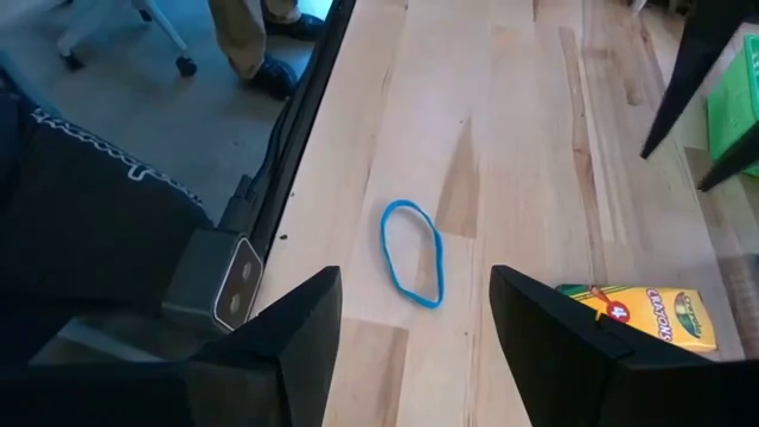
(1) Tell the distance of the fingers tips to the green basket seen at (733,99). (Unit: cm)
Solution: I'd put it at 37.0 centimeters.
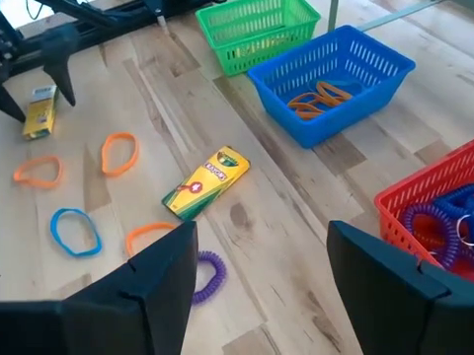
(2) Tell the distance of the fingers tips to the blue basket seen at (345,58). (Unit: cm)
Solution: I'd put it at 38.0 centimeters.
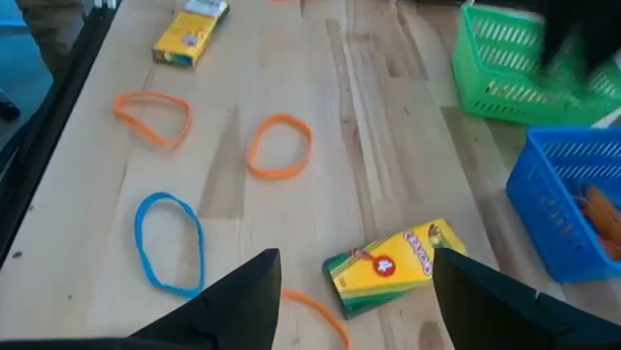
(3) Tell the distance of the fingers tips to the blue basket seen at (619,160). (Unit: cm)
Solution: I'd put it at 31.5 centimeters.
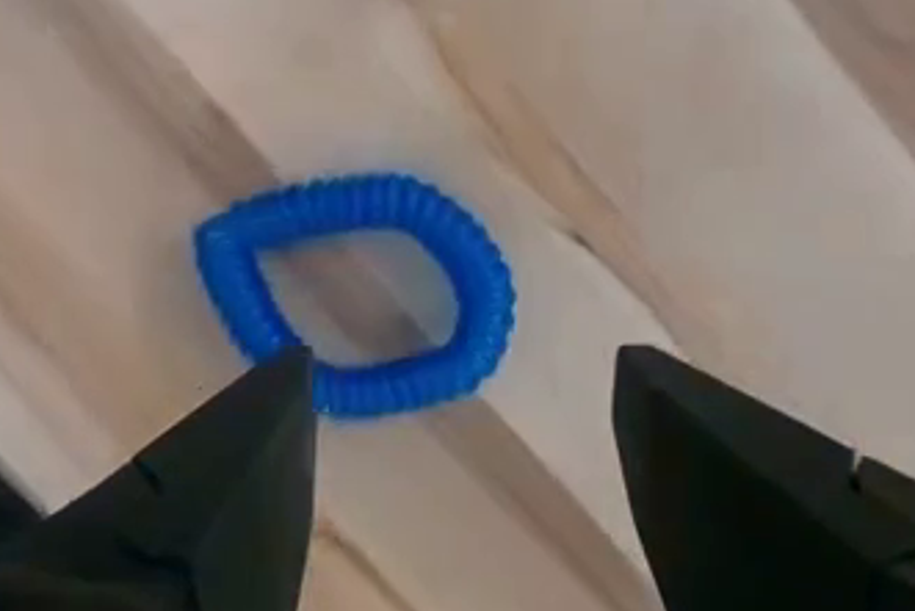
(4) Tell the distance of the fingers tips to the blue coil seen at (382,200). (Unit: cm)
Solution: I'd put it at 5.8 centimeters.
